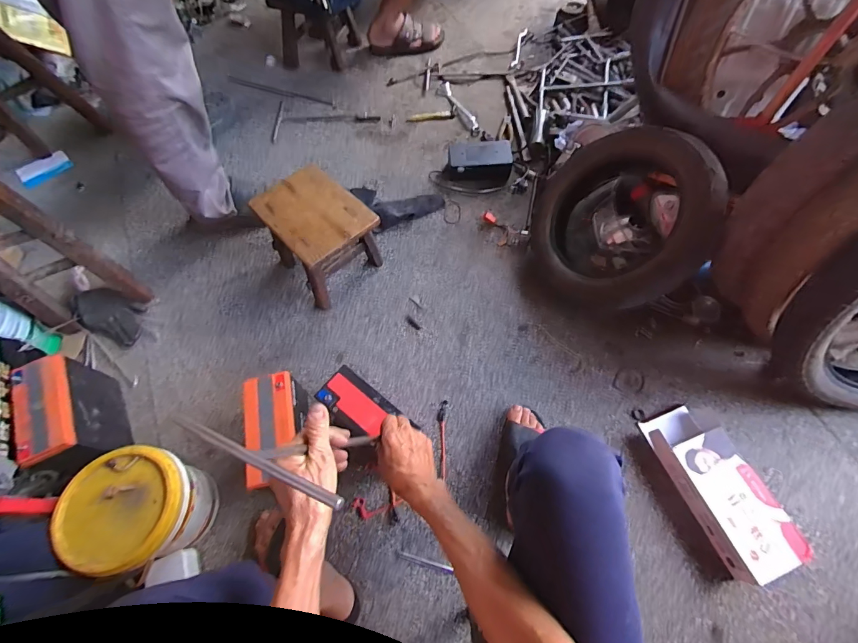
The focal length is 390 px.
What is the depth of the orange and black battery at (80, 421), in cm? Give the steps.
Edges: (11, 418), (129, 419)
Actual size across the view ≈ 22.4 cm
Apparent size = √((129 - 11)² + (419 - 418)²) = 118 px
Depth = focal length · actual size / apparent size = 390 · 22.4 / 118 = 74.0 cm
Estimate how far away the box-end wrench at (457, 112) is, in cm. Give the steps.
Edges: (440, 84), (479, 135)
Actual size across the view ≈ 20.0 cm
Apparent size = √((479 - 440)² + (135 - 84)²) = 64 px
Depth = focal length · actual size / apparent size = 390 · 20.0 / 64 = 121.9 cm
